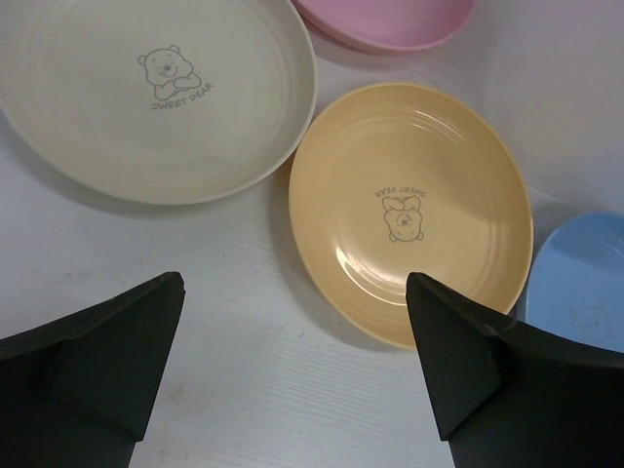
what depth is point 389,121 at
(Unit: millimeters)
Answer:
The depth is 301 mm.
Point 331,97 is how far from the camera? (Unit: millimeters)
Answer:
Somewhere near 299 mm.
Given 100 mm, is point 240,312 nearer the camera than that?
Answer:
No
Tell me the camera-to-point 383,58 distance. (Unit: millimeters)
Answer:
Around 322 mm.
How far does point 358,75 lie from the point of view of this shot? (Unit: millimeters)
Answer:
311 mm from the camera.
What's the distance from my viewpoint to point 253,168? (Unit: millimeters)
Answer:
Approximately 258 mm.
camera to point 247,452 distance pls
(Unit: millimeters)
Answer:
The camera is 235 mm from point 247,452.
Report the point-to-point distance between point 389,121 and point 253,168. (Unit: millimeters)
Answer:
I get 119 mm.
